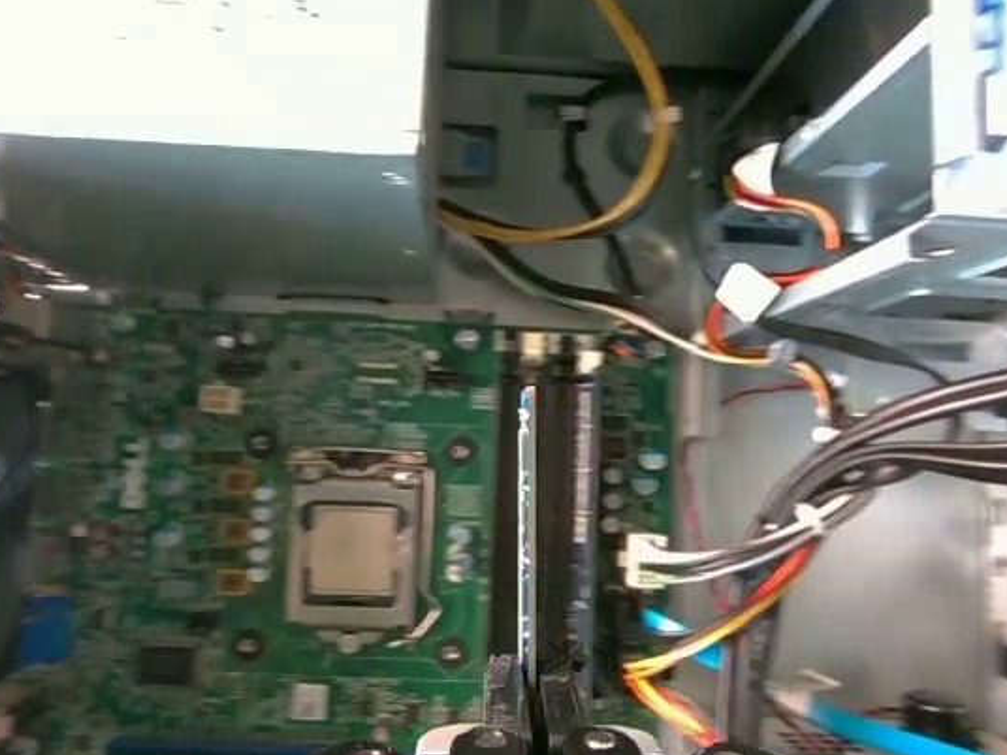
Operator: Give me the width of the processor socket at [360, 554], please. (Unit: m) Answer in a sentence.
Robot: From the image, the width of the processor socket at [360, 554] is estimated at 0.053 m.
